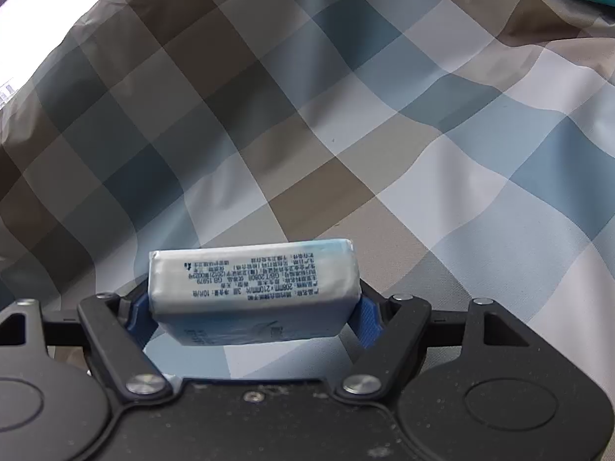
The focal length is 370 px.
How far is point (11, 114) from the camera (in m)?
0.32
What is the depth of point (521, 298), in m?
0.12
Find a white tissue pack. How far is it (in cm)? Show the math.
Position in the image: (254, 291)
Edge pixels: (148, 301), (360, 287)
Size in the image = sqrt((360 - 148)**2 + (301 - 287)**2) = 212 px
True size ~ 6.1 cm
Distance = focal length * true size / size in the image = 370 * 6.1 / 212 = 10.6 cm
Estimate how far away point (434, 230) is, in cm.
17.9
